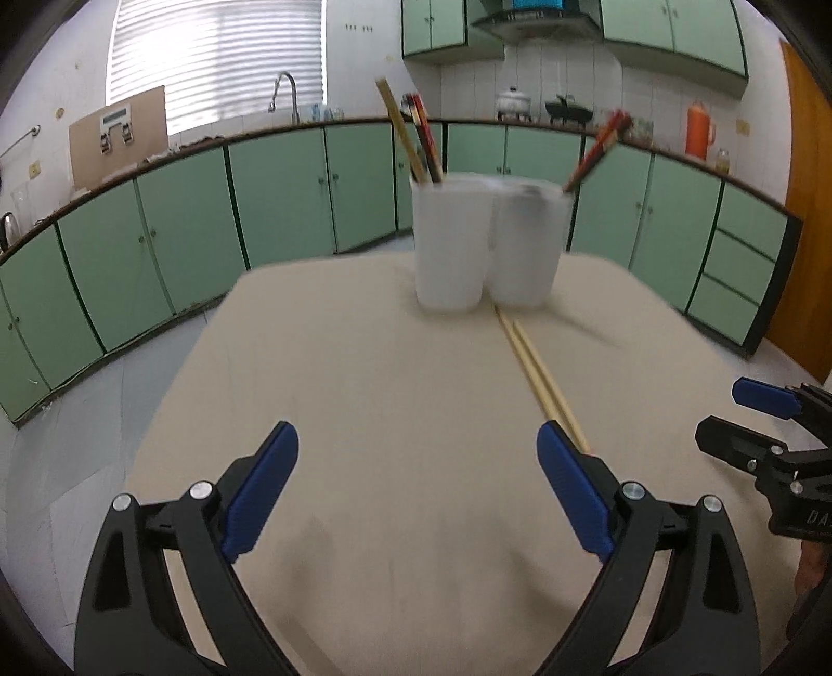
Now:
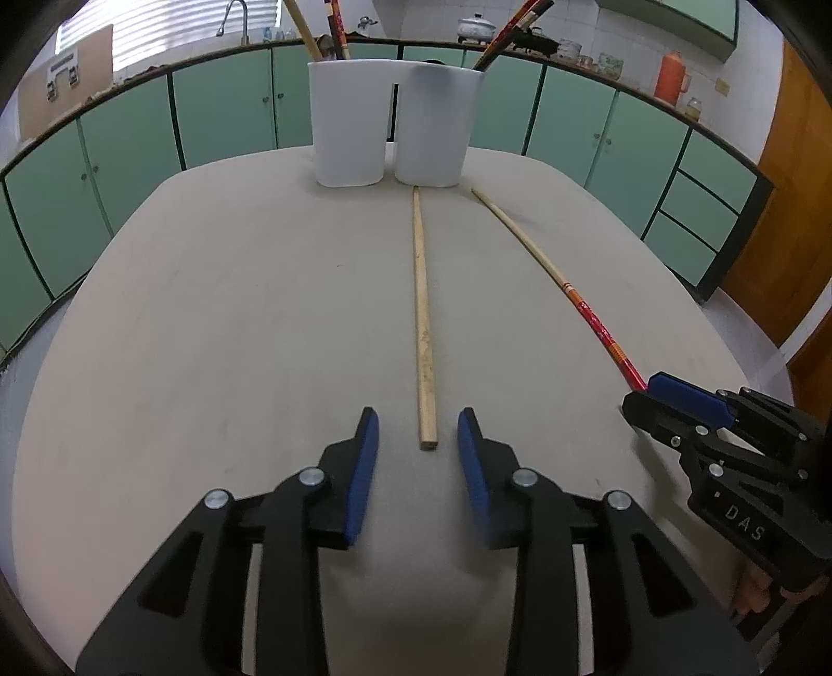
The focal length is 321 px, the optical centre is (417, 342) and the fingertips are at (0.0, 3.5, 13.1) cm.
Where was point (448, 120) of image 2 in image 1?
[542, 246]
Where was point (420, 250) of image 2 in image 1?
[539, 382]
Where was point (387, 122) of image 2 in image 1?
[486, 248]
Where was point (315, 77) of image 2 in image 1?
[424, 202]
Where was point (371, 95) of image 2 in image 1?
[475, 224]
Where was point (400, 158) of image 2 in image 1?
[495, 278]
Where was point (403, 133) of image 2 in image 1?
[500, 256]
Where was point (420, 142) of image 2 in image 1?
[516, 266]
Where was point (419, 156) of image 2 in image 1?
[515, 279]
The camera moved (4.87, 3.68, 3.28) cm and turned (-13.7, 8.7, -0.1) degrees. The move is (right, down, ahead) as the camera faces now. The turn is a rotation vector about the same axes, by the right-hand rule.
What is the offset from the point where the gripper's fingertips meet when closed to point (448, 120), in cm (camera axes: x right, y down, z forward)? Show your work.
Match in image 1: (542, 246)
Lens distortion: too large to triangulate
Depth: about 22.3 cm
Right of the camera: about 2.6 cm
Down from the camera: about -18.7 cm
From the fingertips = (right, down, depth) - fingertips = (2.6, -18.7, 22.3) - (0.0, 3.5, 13.1) = (2.6, -22.2, 9.2) cm
Would the fingertips close on that exact spot? no
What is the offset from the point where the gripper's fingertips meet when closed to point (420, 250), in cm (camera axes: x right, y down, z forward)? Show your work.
Match in image 1: (539, 382)
Lens distortion: too large to triangulate
Depth: about 19.8 cm
Right of the camera = (x - centre x) * depth / focal length = (420 - 417) * 19.8 / 321 = 0.2 cm
Down from the camera = (y - centre y) * depth / focal length = (250 - 342) * 19.8 / 321 = -5.7 cm
From the fingertips = (right, down, depth) - fingertips = (0.2, -5.7, 19.8) - (0.0, 3.5, 13.1) = (0.2, -9.2, 6.7) cm
Would the fingertips close on that exact spot? no
